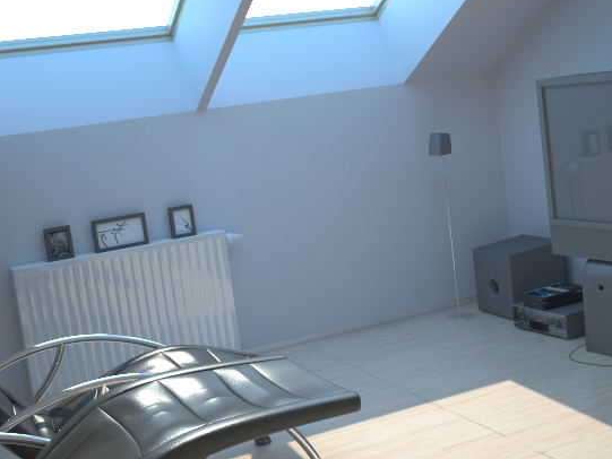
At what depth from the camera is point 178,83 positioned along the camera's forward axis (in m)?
5.86

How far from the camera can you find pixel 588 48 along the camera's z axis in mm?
5713

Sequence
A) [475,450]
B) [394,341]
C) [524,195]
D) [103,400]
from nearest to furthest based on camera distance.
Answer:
[103,400] → [475,450] → [394,341] → [524,195]

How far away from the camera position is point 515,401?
15.3 ft

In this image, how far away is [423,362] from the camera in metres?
5.48

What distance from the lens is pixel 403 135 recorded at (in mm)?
6379

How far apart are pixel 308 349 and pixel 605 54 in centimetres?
243

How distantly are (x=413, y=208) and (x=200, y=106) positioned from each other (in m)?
1.57

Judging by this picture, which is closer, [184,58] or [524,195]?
[184,58]

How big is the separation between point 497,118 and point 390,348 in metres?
1.83

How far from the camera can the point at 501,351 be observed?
550cm

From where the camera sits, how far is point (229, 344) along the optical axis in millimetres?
5886

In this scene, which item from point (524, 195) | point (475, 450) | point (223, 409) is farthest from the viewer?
point (524, 195)

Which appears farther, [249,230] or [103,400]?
[249,230]

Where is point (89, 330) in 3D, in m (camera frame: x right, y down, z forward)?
(-1.19, 0.56, 5.55)

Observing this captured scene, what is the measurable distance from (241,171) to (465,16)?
159 centimetres

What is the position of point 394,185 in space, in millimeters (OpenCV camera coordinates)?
(563, -278, 6383)

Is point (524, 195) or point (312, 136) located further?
point (524, 195)

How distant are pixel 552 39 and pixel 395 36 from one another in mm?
986

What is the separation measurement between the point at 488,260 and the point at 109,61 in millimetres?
2585

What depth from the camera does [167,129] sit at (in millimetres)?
5762

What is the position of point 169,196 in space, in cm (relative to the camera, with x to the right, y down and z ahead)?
(-79, -19, 580)

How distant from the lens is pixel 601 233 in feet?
16.7
